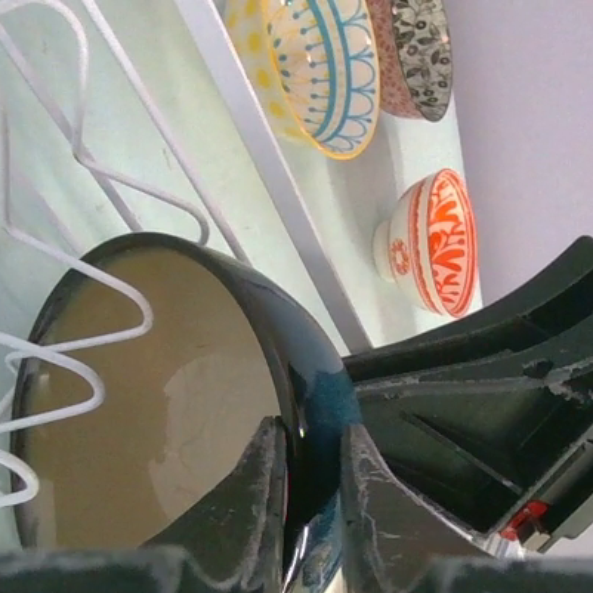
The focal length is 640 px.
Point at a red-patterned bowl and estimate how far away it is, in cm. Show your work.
Position in the image: (426, 237)
Edge pixels: (425, 178), (425, 308)
Size in pixels = 308 - 178 = 130 px
Physical size ~ 9.5 cm
Distance = focal length * physical size / size in pixels = 640 * 9.5 / 130 = 46.8 cm
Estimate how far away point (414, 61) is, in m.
0.50
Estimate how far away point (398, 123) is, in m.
0.55
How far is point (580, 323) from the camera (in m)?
0.21
